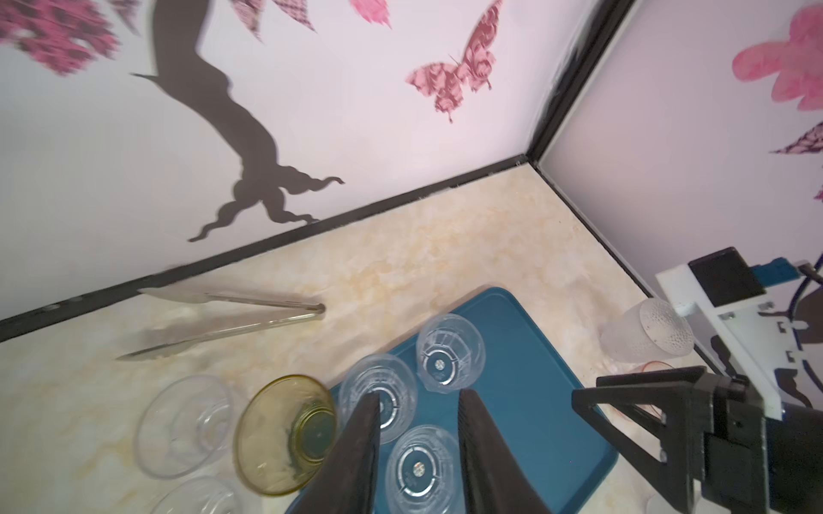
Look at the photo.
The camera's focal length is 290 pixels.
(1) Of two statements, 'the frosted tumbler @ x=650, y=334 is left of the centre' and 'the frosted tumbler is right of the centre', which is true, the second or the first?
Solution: the second
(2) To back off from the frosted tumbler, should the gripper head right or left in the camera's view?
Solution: left
